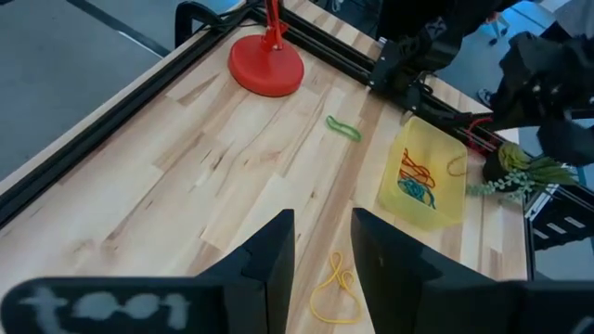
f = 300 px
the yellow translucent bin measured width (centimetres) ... 14.3
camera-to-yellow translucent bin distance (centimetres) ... 62.8
